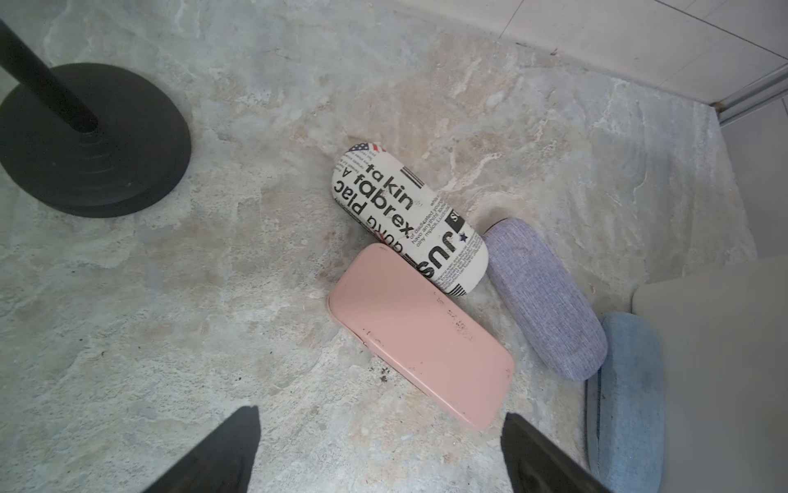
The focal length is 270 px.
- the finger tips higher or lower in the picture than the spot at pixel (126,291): lower
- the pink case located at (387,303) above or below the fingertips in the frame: above
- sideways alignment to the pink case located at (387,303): right: 0.3 cm
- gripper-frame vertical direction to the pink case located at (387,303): down
